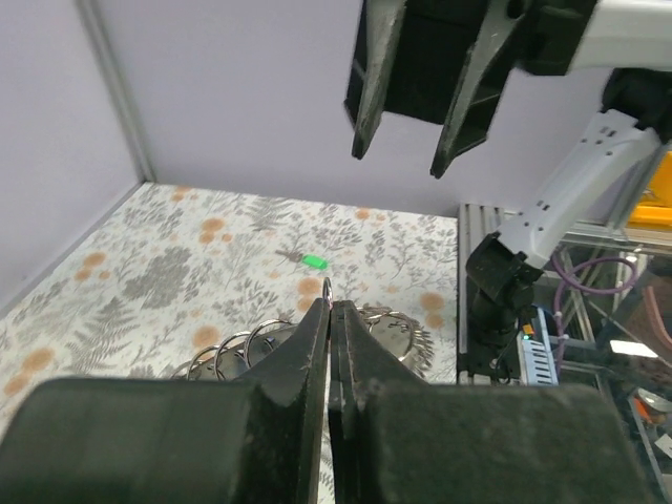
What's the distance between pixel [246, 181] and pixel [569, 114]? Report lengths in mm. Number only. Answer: 661
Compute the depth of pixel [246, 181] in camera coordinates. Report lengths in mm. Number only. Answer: 935
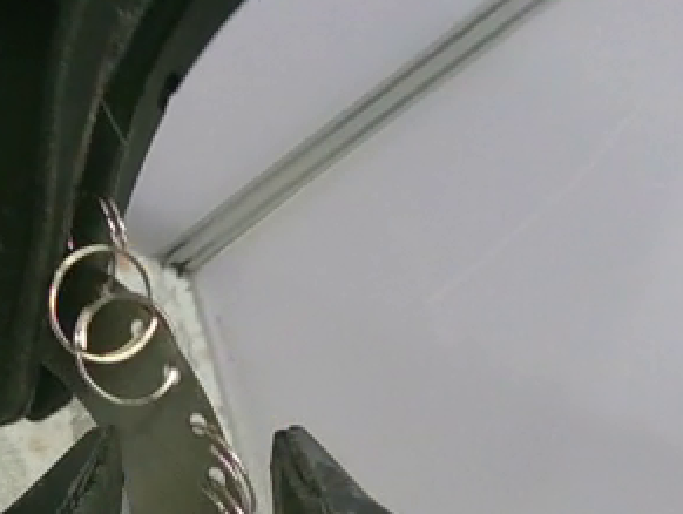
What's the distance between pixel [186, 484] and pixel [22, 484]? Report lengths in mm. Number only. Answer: 505
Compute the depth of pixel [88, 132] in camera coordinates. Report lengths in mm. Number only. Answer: 179
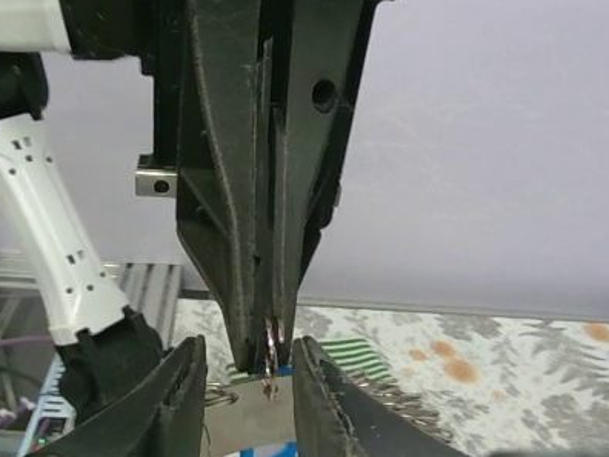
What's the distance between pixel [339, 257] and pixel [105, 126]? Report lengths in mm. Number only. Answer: 366
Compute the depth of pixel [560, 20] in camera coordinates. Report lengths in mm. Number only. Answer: 725
